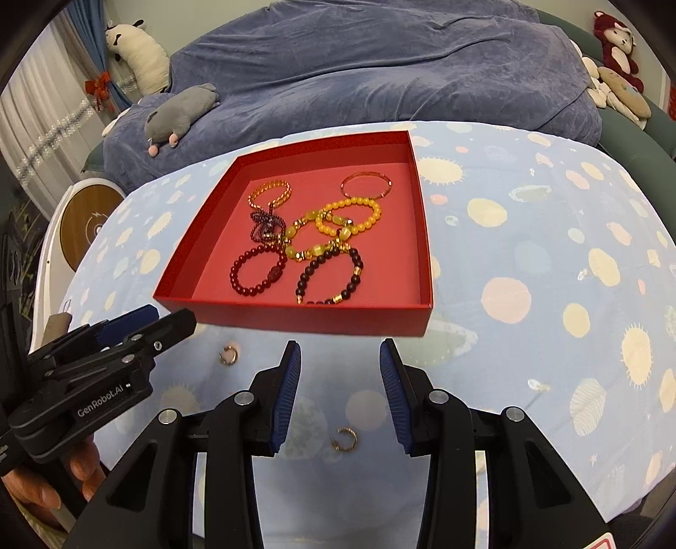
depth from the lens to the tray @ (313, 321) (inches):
7
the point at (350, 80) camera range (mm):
732
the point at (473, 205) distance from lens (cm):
25
